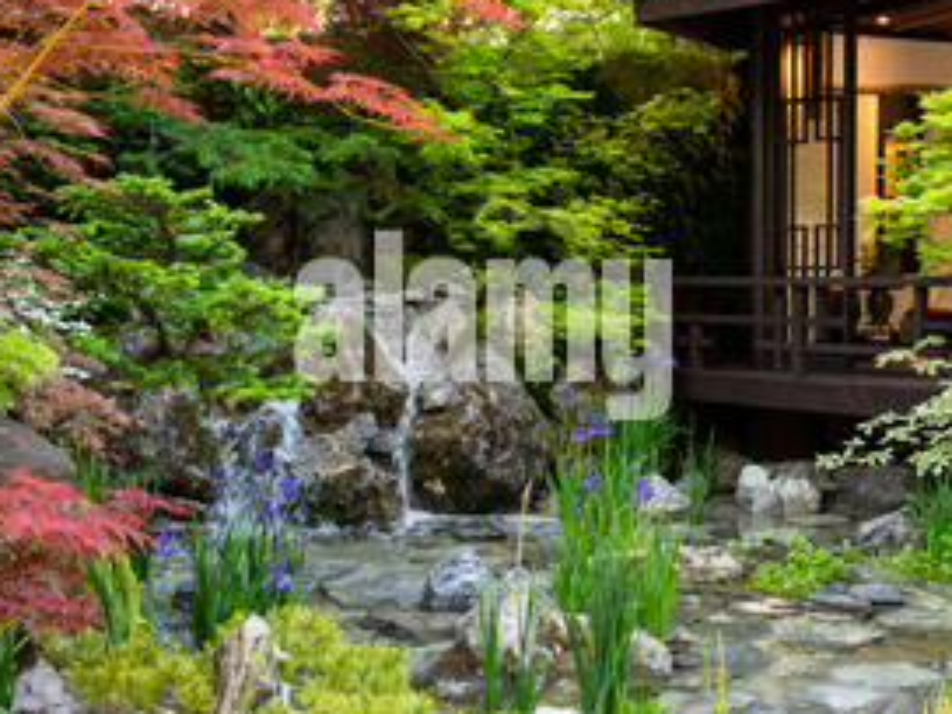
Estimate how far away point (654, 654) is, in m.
4.984
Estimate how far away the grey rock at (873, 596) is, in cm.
625.6
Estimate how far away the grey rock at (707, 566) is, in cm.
680.9
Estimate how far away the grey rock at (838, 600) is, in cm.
619.9
